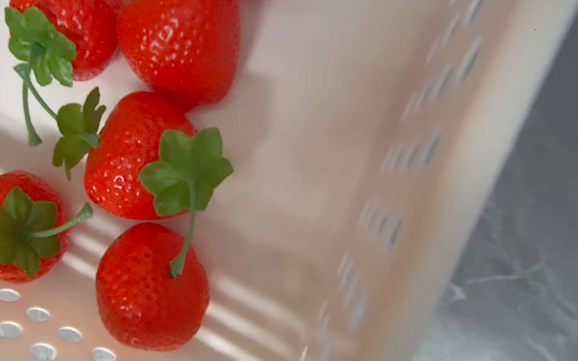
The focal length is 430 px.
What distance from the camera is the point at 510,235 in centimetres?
15.0

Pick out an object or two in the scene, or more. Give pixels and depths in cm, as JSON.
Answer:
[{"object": "strawberries", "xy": [178, 35], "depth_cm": 12.9}]

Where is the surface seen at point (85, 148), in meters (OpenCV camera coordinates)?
(-0.074, -0.011, 0.145)

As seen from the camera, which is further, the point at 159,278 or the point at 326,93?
the point at 326,93

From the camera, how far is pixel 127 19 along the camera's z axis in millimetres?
132

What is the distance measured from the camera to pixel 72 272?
0.504ft

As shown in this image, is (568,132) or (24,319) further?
(568,132)

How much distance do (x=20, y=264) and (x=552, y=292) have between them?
0.164m

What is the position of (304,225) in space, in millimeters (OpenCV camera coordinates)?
(3, 14, 151)

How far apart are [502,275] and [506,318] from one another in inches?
0.48

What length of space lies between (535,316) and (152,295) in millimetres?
112

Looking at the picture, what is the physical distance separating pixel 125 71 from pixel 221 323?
9.3cm

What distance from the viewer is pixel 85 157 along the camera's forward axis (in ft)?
0.520

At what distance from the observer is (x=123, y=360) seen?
0.417ft

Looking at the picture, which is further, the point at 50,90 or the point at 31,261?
the point at 50,90

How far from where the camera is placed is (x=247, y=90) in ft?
0.501

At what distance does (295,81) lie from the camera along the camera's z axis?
0.152m

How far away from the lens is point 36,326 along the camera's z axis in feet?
0.401
